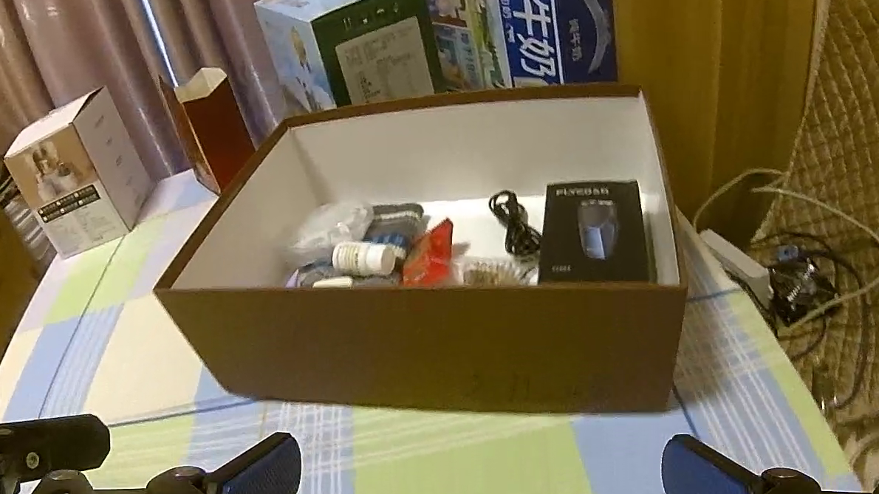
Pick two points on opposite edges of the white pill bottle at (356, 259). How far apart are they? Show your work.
True span ≈ 5.9 cm
Edge pixels: (331, 257), (401, 263)
Apparent span = sqrt((401 - 331)^2 + (263 - 257)^2) = 70 px
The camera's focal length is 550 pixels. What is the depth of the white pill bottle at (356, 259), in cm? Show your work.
Depth = focal length * true span / apparent span = 550 * 5.9 / 70 = 46.4 cm
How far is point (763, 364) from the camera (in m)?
0.353
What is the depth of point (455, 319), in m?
0.301
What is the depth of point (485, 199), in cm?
53.1
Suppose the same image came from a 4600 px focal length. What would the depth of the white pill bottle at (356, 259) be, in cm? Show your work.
Depth = focal length * true span / apparent span = 4600 * 5.9 / 70 = 387.7 cm
